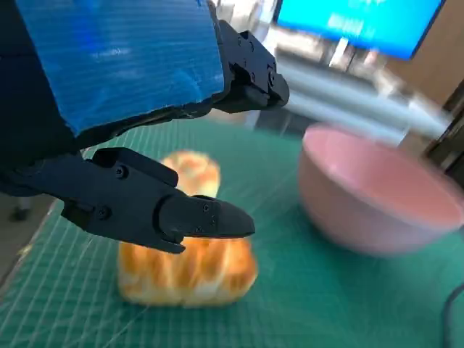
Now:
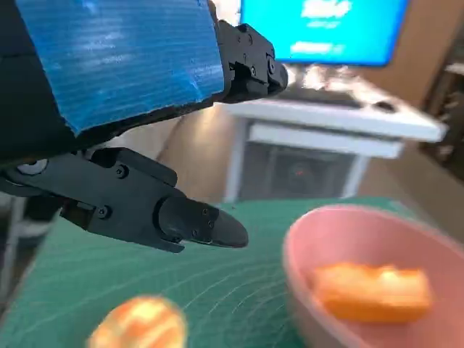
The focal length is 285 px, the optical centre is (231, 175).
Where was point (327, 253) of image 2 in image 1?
[329, 168]
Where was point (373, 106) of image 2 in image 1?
[387, 94]
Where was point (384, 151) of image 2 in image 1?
[387, 137]
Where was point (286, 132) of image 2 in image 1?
[303, 100]
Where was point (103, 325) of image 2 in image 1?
[167, 159]
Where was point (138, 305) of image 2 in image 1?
[192, 154]
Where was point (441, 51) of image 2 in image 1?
out of view
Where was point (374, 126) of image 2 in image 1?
[384, 111]
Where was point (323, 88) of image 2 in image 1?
[345, 69]
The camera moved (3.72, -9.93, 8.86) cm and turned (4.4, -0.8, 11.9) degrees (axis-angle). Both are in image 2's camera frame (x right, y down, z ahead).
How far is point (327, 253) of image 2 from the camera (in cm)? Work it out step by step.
In image 1: (329, 168)
Lens distortion: small
With the camera's turn undone = (329, 168) rotated by (-4.4, 0.8, -11.9) degrees = (332, 169)
Disparity in y = 169 − 253 = -84 px
Pixels from centre = 169 − 175 = -6 px
Depth = (focal length × move down − pixels from centre × move ahead) ÷ disparity = (285 × (-9.93) − (-6) × 8.86) ÷ (-84) = (-2830.05 − (-53.16)) ÷ (-84) = -2776.89 ÷ (-84) = 33.1 cm
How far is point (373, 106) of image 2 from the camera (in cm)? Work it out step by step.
In image 1: (387, 94)
Lens distortion: small
With the camera's turn undone = (387, 94) rotated by (-4.4, 0.8, -11.9) degrees = (371, 86)
Disparity in y = 86 − 106 = -20 px
Pixels from centre = 86 − 175 = -89 px
Depth = (focal length × move down − pixels from centre × move ahead) ÷ disparity = (285 × (-9.93) − (-89) × 8.86) ÷ (-20) = (-2830.05 − (-788.54)) ÷ (-20) = -2041.51 ÷ (-20) = 102.1 cm
